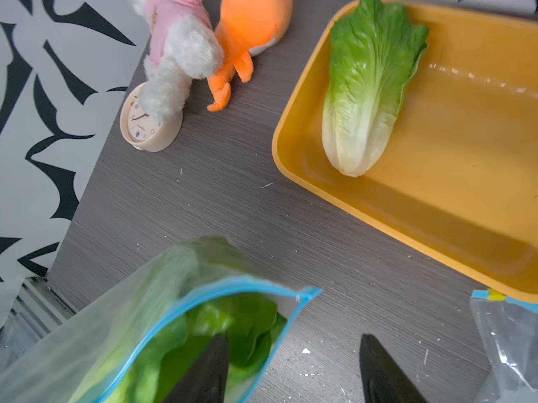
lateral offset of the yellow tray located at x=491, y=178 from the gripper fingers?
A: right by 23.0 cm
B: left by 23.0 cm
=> A: right by 23.0 cm
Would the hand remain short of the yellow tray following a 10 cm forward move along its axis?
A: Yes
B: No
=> A: Yes
